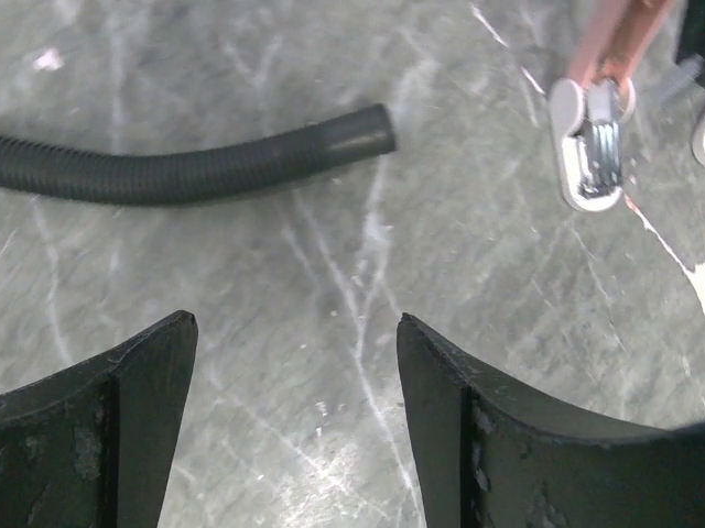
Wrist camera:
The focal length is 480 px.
### How far away does the surface at (87, 338) sit from the point where this was shot? Use a full sentence.
The surface at (87, 338) lies at roughly 0.231 meters from the camera.

### Estimate the true distance between the surface at (257, 359) and the surface at (240, 30). Use a full sentence.
The straight-line distance between the surface at (257, 359) and the surface at (240, 30) is 0.167 meters.

### Estimate depth: the surface at (212, 440). Use a full sentence.
The camera is separated from the surface at (212, 440) by 0.240 meters.

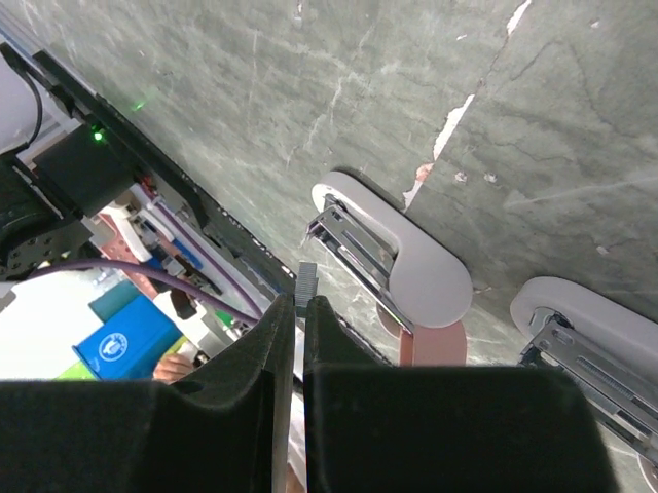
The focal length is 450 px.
### How far away does the surface at (184, 111) sit from the point where this was shot? Use a full sentence.
The surface at (184, 111) lies at roughly 0.228 meters from the camera.

### Estimate the true distance between the surface at (442, 87) and the surface at (228, 124). Use a full sentence.
The straight-line distance between the surface at (442, 87) and the surface at (228, 124) is 0.126 meters.

### Estimate depth: the surface at (8, 206). Use a full sentence.
The camera is separated from the surface at (8, 206) by 0.305 meters.

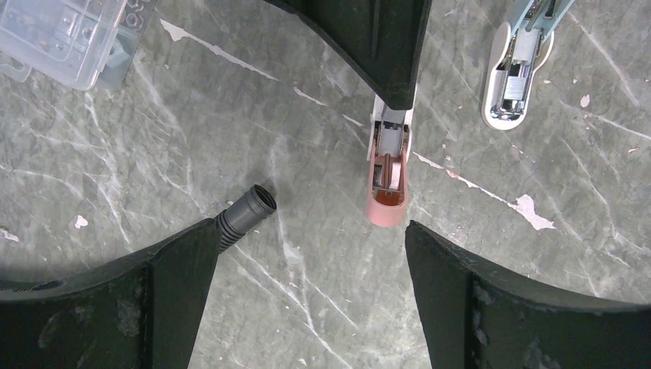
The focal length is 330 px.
### How far away does the surface at (177, 208) sit from the point where this was shot? Use a full sentence.
The surface at (177, 208) lies at roughly 0.269 meters from the camera.

### Estimate the true distance between the surface at (216, 300) and the surface at (45, 58). Use a full sentence.
The straight-line distance between the surface at (216, 300) and the surface at (45, 58) is 0.213 meters.

### Estimate depth: the surface at (604, 245). Use a full sentence.
The camera is separated from the surface at (604, 245) by 0.235 meters.

